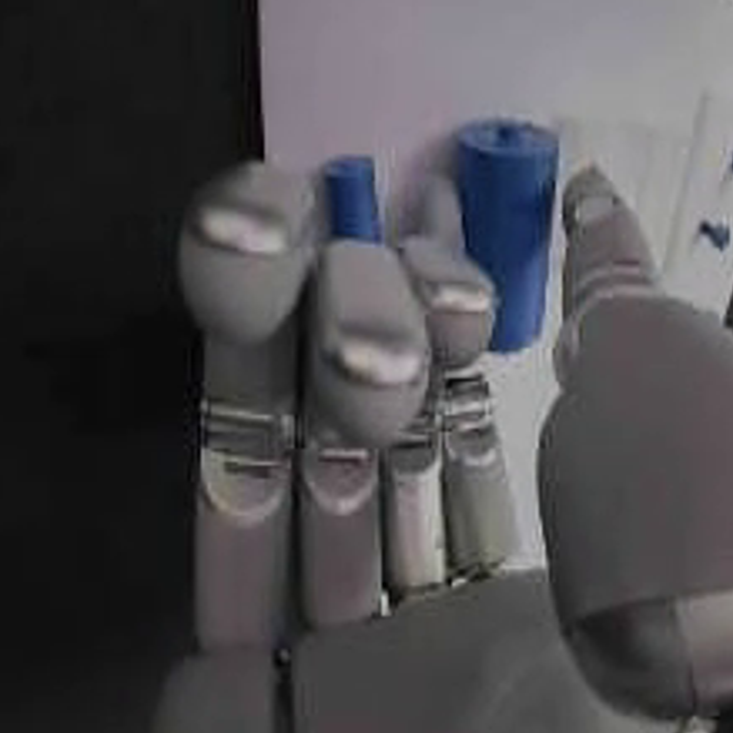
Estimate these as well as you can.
[request] Find the distance between the point at (587, 115) and the camera.
[reply] 14.7 cm.
[request] Find the distance between the point at (416, 138) and the camera.
[reply] 12.8 cm.
[request] Find the distance between the point at (610, 78) and the camera.
[reply] 14.2 cm.
[request] Find the distance between the blue cylinder at (507, 222) and the camera.
[reply] 12.3 cm.
[request] Find the distance between the point at (450, 92) and the camera.
[reply] 12.4 cm.
[request] Find the distance between the point at (175, 473) and the camera.
[reply] 15.5 cm.
